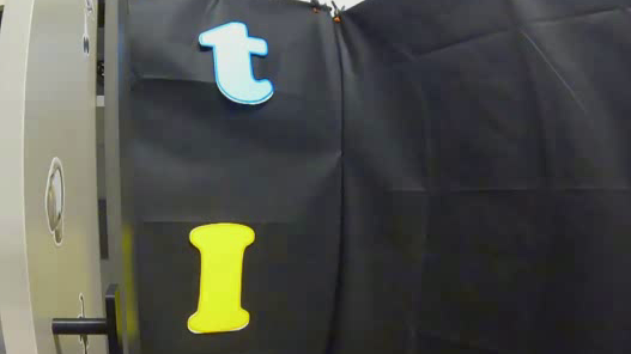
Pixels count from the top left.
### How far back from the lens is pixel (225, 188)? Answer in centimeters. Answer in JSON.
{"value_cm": 69.4}

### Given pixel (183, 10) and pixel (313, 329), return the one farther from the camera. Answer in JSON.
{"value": "pixel (313, 329)"}

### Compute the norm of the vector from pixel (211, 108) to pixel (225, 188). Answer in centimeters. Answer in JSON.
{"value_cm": 18.2}

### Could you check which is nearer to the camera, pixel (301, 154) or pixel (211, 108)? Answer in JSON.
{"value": "pixel (211, 108)"}

